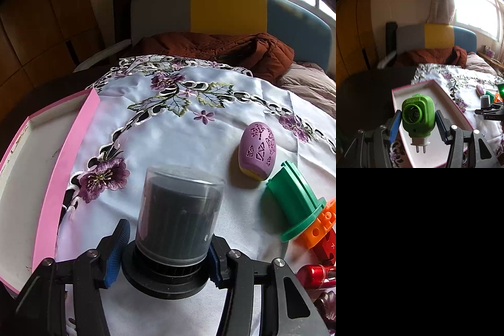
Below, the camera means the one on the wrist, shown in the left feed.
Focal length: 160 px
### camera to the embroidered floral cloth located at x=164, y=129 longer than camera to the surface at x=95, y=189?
yes

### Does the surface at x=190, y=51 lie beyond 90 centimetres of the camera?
no

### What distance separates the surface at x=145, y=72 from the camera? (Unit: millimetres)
294 millimetres

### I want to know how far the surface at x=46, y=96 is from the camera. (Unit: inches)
14 inches

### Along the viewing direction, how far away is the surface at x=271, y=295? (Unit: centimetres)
4 centimetres

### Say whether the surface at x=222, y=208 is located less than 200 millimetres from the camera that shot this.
yes

